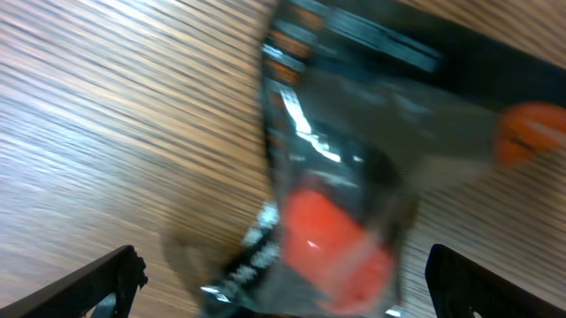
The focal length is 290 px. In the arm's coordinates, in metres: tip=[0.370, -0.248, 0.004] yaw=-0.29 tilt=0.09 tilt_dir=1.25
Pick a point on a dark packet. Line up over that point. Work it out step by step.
Dark packet: at (327, 203)
Where the gripper would land: (281, 238)
Error right in the picture ≈ 0.015 m
Error up in the picture ≈ 0.021 m
Picture right, in the arm's axes = (cos(yaw), sin(yaw)) = (cos(-0.29), sin(-0.29)) = (0.958, -0.286)
Picture up, in the arm's axes = (-sin(yaw), cos(yaw)) = (0.286, 0.958)
Move = error right × picture right + error up × picture up = 0.015 × (0.958, -0.286) + 0.021 × (0.286, 0.958) = (0.020, 0.016) m
Goal = tip + move = (0.370, -0.248) + (0.020, 0.016) = (0.390, -0.232) m
Length of the move = √(0.020² + 0.016²) = 0.026 m
Lined up already (within 0.02 m)? 0.026 ≥ 0.02, so no
